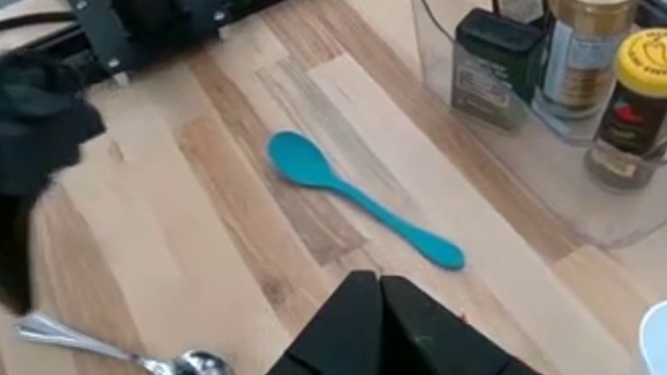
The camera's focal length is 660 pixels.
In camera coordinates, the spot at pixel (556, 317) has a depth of 427mm.
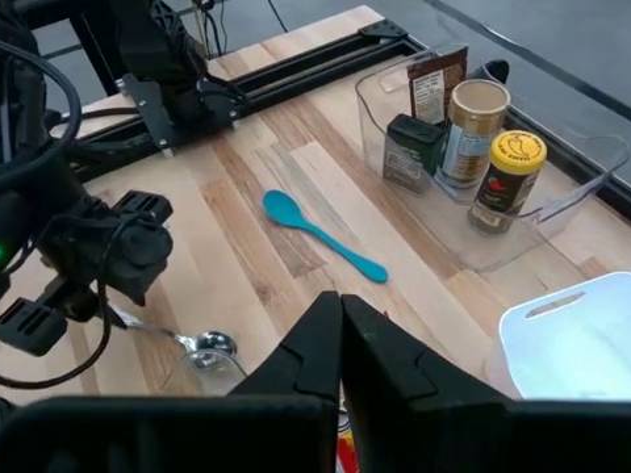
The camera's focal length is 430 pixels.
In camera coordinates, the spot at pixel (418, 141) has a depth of 464mm.
